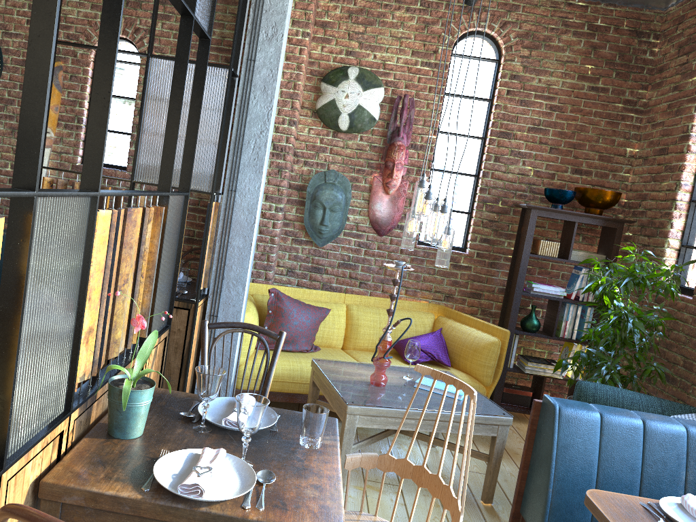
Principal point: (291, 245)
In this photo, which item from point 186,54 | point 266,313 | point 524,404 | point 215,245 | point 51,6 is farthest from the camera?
point 524,404

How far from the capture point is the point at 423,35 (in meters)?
4.76

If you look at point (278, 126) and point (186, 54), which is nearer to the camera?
point (186, 54)

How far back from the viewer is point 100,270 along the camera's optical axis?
1.72 meters

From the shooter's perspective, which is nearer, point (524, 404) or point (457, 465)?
point (457, 465)

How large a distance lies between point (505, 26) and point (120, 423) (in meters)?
4.32

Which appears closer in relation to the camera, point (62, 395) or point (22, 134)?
point (22, 134)

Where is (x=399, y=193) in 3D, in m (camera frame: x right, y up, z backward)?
(0.87, 0.42, -4.81)

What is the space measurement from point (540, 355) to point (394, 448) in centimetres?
185

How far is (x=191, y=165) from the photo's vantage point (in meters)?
2.60

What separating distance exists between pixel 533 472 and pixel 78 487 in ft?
6.22

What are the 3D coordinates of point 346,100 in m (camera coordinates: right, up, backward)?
(0.44, 1.13, -4.70)

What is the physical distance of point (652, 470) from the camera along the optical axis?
2352 mm

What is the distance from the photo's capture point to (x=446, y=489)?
1880 millimetres

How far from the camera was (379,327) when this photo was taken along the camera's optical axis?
15.1 feet

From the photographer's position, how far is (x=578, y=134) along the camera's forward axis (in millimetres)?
4760

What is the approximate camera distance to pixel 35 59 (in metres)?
1.19

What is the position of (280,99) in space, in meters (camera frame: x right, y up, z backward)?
(-0.08, 1.10, -4.50)

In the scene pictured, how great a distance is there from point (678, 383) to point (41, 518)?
3994 millimetres

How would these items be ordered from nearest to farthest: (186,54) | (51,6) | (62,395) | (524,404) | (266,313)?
(51,6) < (62,395) < (186,54) < (266,313) < (524,404)

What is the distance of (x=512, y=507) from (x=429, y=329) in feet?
7.19

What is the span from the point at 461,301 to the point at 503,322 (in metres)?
0.36

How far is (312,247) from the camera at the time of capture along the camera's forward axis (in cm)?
496
